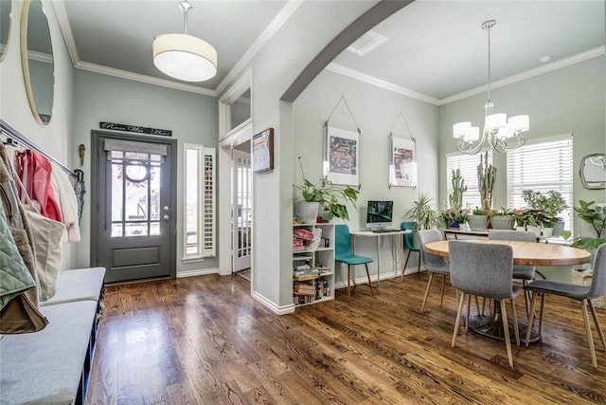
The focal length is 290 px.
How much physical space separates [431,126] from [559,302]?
328 centimetres

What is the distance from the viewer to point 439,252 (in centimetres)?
256

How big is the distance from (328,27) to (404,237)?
11.0ft

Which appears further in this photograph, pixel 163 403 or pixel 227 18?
pixel 227 18

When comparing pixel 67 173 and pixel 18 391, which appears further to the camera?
pixel 67 173

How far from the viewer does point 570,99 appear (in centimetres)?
391

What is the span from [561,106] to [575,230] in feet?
5.56

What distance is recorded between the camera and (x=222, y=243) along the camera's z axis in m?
4.72

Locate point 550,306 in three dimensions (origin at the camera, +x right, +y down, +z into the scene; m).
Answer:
(2.82, 1.19, 3.32)

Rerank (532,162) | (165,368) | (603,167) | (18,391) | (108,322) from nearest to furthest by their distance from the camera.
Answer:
(18,391), (165,368), (108,322), (603,167), (532,162)

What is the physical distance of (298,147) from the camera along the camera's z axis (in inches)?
150

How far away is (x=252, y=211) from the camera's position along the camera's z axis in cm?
357

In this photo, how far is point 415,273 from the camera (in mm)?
4969

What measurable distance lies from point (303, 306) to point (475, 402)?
189 cm

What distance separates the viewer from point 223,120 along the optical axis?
15.4 feet

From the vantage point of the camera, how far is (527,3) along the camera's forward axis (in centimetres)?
284

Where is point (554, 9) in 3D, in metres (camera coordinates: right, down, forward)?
(2.53, -1.94, 2.93)

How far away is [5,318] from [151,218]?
379cm

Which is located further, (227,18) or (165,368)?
(227,18)

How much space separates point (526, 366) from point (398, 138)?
3.54 m

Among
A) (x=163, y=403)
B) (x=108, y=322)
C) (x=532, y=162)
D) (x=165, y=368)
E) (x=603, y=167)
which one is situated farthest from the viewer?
(x=532, y=162)

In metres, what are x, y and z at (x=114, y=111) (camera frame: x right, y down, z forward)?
(-2.65, -1.27, 4.08)

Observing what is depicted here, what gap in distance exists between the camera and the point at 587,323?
2064 mm
